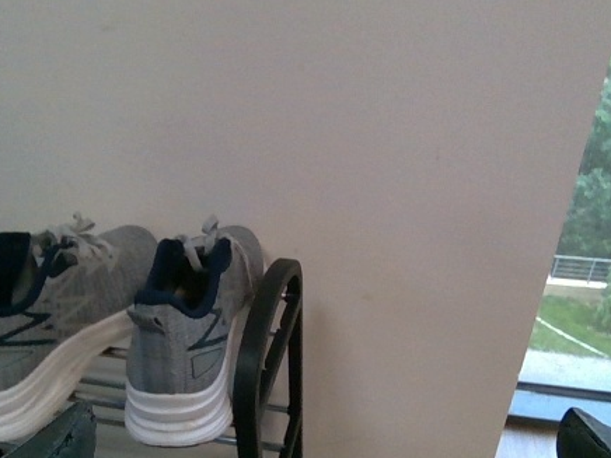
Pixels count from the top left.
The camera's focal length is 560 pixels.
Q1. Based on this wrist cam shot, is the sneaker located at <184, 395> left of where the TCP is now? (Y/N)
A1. Y

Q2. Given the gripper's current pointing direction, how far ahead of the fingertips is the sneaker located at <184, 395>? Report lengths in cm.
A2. 20.7 centimeters

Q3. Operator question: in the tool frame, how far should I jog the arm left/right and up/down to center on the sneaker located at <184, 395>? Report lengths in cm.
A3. 7.2 centimeters to the left and 16.8 centimeters down

